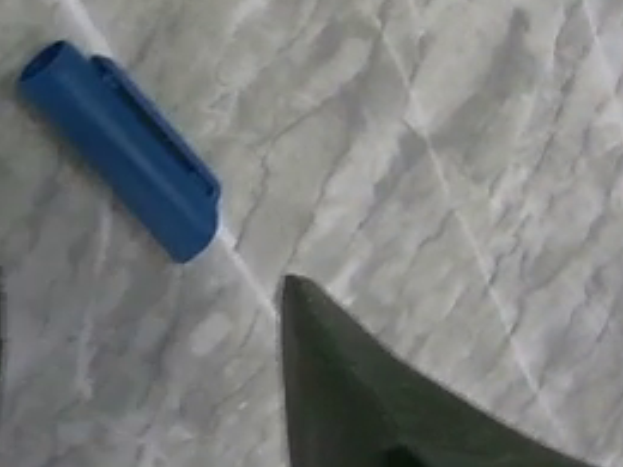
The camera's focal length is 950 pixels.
Camera-to-point at [516, 386] range (cm)? Leave out the unit.
Answer: 21
quick check: the point at [168, 444] or the point at [482, 434] closer to cam?
Answer: point at [482, 434]
depth from camera for the point at [336, 209]
(in cm) Leave out the unit.
Answer: 18
Let me check the distance from the point at [250, 214] to the point at [147, 250]. (in cm) Leave out the unit.
Answer: 2
What's the depth to the point at [147, 250] (cm)? Leave out the unit.
Answer: 17
Estimate the camera's range to the point at [250, 214]. (in cm) Leave out the unit.
Answer: 17
Could you work out the distance between the point at [168, 444] and the point at [516, 386] (cm)? Leave out the unit.
Answer: 8
